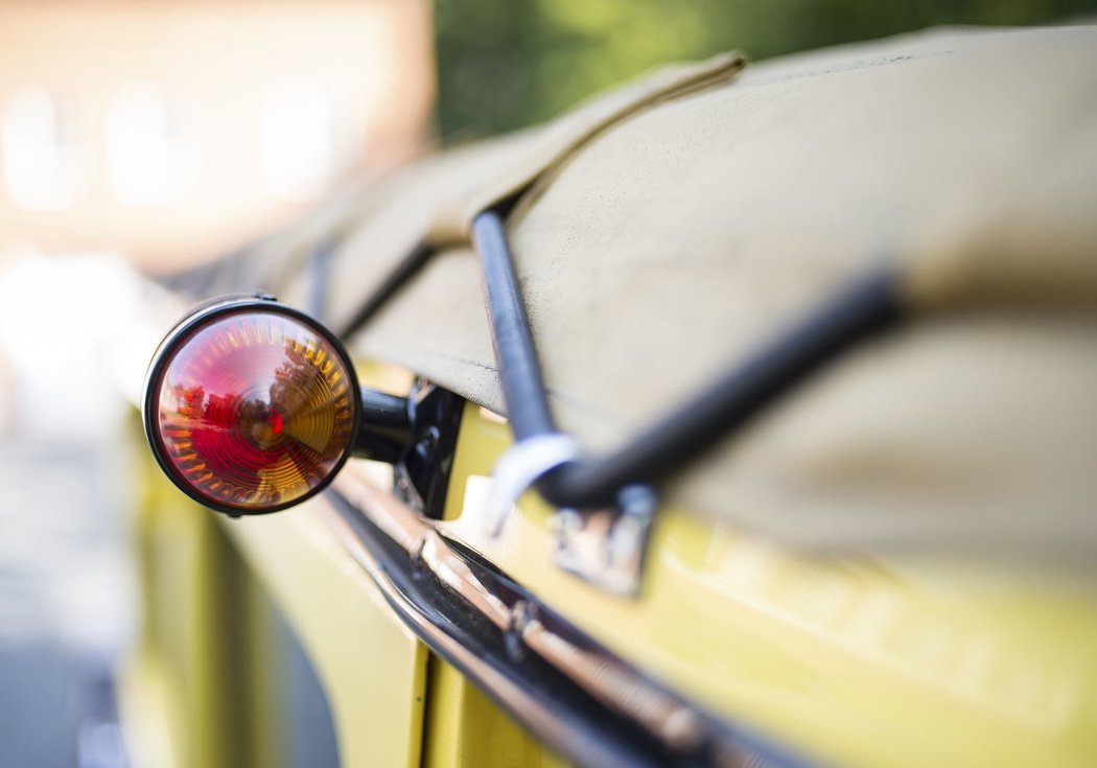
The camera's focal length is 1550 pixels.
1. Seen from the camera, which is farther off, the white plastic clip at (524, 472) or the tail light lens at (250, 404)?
Between the tail light lens at (250, 404) and the white plastic clip at (524, 472), the one that lies farther from the camera is the tail light lens.
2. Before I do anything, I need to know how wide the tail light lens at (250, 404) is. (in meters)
A gripper closing on the tail light lens at (250, 404) needs an opening of about 0.075 meters.
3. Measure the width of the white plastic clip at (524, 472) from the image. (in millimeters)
Measured across, the white plastic clip at (524, 472) comes to 13 millimeters.
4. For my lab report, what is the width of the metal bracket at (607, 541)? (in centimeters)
The metal bracket at (607, 541) is approximately 3.1 centimeters in width.
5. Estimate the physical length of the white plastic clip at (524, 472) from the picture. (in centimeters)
Judging from the image, the white plastic clip at (524, 472) is about 3.7 centimeters long.
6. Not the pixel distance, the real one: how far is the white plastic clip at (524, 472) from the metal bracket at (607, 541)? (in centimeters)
distance from the white plastic clip at (524, 472) to the metal bracket at (607, 541) is roughly 3.5 centimeters
